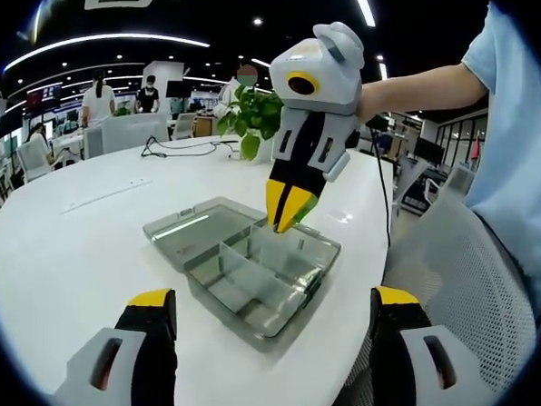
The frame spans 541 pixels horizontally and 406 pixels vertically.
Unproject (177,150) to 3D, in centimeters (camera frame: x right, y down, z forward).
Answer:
(-43.5, -24.8, 79.8)

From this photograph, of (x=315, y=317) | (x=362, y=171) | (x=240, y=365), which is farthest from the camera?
(x=362, y=171)

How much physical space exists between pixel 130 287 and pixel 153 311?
158mm

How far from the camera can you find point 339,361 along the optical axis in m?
0.13

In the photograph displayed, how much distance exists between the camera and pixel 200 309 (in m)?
0.17

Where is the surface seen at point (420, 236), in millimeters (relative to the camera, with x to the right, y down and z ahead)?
(261, 57, 254)

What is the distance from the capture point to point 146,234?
22.2cm

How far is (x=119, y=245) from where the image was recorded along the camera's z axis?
0.740 feet

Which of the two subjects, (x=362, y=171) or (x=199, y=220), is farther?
(x=362, y=171)

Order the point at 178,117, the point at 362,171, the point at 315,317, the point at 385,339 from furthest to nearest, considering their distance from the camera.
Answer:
1. the point at 178,117
2. the point at 362,171
3. the point at 315,317
4. the point at 385,339

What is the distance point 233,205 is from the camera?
1.090ft

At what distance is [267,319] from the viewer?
176 mm

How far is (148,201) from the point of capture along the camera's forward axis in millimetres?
360

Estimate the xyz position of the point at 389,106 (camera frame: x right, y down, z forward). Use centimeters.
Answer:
(15.5, -12.7, 19.1)

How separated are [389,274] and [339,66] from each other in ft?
1.03

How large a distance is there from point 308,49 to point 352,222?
0.36 metres

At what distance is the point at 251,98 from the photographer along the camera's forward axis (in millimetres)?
638

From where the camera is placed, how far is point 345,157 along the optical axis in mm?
157

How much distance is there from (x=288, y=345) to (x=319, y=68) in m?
0.24

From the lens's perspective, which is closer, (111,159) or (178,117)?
(111,159)

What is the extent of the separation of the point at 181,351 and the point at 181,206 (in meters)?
0.29

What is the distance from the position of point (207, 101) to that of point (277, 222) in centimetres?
556.1

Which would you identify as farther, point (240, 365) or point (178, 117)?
point (178, 117)
